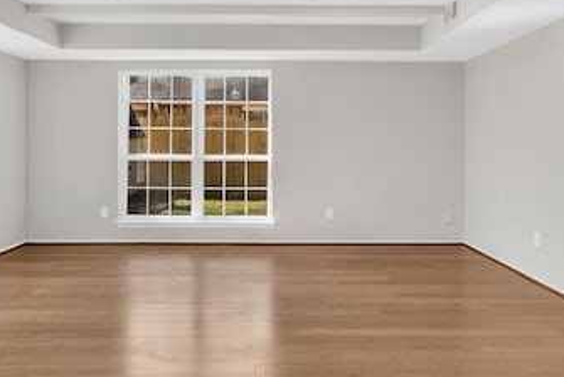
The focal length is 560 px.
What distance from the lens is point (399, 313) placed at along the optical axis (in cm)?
406

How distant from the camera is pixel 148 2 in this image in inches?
186

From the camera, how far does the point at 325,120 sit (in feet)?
21.6

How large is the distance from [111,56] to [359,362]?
4.42m

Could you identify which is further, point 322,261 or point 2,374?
point 322,261

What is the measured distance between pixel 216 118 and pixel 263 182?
967 mm

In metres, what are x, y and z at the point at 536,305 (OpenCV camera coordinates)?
(1.91, 0.87, 4.28)

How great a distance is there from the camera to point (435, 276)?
5.20 metres

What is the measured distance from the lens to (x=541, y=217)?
4.85 m

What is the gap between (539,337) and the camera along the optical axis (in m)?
3.59

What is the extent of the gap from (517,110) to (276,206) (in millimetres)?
2876

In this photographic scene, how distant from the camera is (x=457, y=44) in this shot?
5336 mm

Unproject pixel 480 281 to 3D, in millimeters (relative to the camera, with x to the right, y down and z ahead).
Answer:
(1754, 814, 5020)

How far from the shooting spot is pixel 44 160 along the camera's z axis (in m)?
6.59

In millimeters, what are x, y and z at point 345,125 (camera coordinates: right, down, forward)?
(760, -758, 6597)

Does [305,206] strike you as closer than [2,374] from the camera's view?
No

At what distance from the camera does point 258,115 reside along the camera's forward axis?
6727 mm

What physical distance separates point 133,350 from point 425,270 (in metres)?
3.10

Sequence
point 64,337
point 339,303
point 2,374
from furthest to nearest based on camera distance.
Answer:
point 339,303 > point 64,337 > point 2,374

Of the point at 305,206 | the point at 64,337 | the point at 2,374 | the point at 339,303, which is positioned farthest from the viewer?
the point at 305,206

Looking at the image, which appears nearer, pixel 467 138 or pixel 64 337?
pixel 64 337

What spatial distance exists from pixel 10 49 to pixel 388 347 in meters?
4.79

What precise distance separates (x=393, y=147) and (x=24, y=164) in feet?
14.3
